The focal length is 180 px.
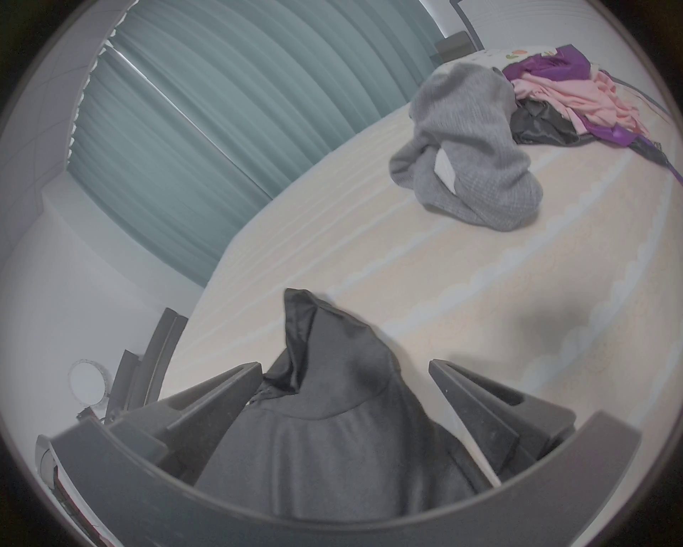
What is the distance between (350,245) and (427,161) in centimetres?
14.7

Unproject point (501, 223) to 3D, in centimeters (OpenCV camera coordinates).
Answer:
(13.2, -4.1, 11.9)

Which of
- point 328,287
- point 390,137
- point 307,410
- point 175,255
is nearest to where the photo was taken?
point 307,410

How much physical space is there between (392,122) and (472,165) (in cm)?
66.8

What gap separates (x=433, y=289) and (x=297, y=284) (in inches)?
7.74

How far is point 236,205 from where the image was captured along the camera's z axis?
137.5 cm

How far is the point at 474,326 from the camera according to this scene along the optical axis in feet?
0.352

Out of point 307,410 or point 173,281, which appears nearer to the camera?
point 307,410

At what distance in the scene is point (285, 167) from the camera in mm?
1187

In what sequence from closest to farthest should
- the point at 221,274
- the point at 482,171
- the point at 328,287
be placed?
the point at 482,171, the point at 328,287, the point at 221,274

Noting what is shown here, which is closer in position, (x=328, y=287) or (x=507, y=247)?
(x=507, y=247)

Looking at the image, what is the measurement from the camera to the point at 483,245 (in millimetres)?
133

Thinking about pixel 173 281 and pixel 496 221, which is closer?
pixel 496 221

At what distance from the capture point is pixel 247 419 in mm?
168

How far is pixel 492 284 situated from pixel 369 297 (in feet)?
0.354

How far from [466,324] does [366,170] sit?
39.5 cm

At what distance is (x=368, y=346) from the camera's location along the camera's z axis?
14.1 cm

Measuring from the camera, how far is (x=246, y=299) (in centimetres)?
37.9

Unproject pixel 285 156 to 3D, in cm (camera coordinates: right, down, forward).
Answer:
(-39.4, -82.1, 113.1)

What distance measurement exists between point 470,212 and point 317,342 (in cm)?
19.0

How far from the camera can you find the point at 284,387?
152 mm

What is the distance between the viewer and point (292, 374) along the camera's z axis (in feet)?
0.527

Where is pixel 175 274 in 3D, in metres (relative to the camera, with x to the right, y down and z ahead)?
(-2.122, 0.007, 1.859)
